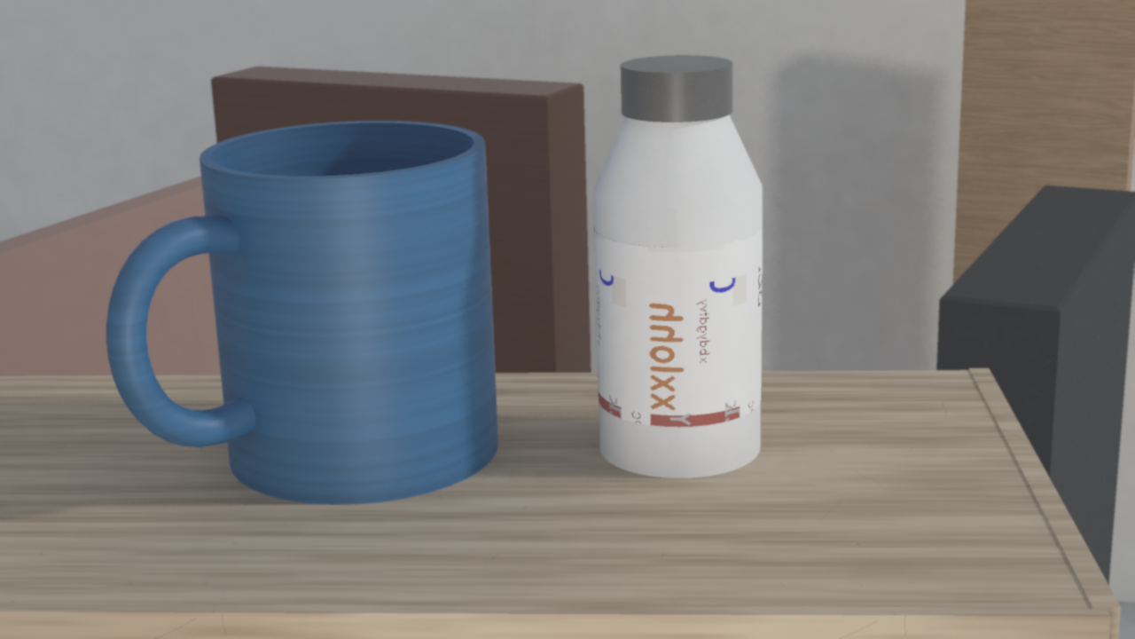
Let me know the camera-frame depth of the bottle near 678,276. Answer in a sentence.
In this image, the depth of the bottle near 678,276 is roughly 42.8 cm.
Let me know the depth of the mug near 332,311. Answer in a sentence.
In this image, the depth of the mug near 332,311 is roughly 41.8 cm.
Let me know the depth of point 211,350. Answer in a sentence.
In this image, the depth of point 211,350 is roughly 111.8 cm.
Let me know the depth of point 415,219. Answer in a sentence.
In this image, the depth of point 415,219 is roughly 41.8 cm.
